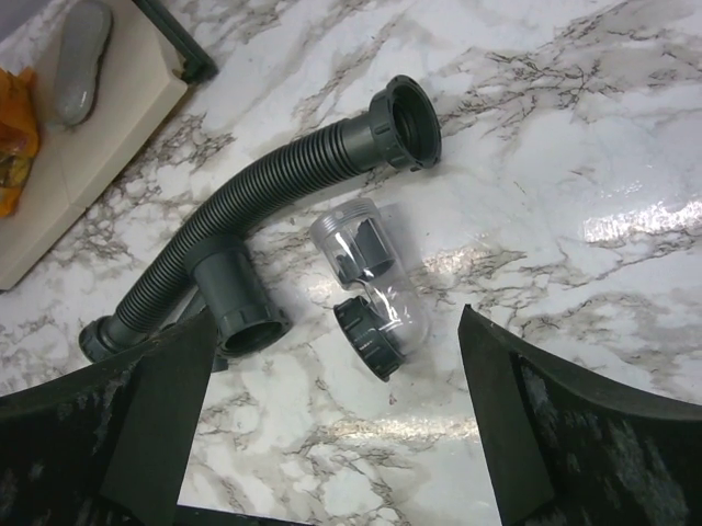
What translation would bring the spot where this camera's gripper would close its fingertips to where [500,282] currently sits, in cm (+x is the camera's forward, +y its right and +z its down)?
(16.4, 11.3, -0.7)

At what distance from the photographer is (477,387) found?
0.129 m

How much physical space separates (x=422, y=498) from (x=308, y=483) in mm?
109

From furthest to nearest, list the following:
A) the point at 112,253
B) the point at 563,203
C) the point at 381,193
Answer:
the point at 112,253, the point at 381,193, the point at 563,203

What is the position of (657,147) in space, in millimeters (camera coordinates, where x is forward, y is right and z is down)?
(270, 192, -75)

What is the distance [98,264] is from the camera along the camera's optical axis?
554mm

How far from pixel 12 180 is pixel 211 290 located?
1.395 feet

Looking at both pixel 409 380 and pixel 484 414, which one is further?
pixel 409 380

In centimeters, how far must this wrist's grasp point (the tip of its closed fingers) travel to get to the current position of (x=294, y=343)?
26.0

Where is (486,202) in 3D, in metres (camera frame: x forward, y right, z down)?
(0.320, 0.099, -0.047)

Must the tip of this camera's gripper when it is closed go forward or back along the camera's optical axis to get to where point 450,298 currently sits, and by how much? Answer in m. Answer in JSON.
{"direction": "forward", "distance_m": 0.181}

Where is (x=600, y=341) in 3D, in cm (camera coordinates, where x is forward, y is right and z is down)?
(28.0, 16.2, 5.0)

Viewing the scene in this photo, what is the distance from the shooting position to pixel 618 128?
281mm

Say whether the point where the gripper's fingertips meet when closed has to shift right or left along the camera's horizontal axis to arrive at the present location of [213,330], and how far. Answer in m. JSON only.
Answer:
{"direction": "left", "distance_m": 0.043}

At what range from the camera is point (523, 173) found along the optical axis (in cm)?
30.8

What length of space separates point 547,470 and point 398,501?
301mm

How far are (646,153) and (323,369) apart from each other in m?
0.292

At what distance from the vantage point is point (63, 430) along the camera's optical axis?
7.2cm

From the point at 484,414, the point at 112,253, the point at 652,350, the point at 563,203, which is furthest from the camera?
the point at 112,253

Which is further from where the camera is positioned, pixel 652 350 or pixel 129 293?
pixel 129 293

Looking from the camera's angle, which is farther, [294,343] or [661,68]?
[294,343]

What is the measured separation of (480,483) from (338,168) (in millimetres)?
259

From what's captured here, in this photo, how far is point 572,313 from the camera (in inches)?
11.39

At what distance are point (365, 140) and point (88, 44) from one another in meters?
0.420

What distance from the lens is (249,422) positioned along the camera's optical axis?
1.380 feet

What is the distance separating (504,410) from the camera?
0.351ft

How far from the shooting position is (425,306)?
0.341 m
